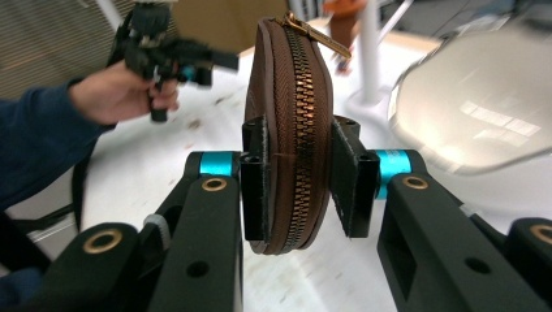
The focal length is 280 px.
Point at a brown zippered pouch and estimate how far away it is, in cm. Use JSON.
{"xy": [290, 94], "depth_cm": 10.3}
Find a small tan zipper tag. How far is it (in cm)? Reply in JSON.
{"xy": [290, 21], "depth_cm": 13.0}
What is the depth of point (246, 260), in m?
0.232
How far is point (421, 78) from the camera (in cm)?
22.5
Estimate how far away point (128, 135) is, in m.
0.465
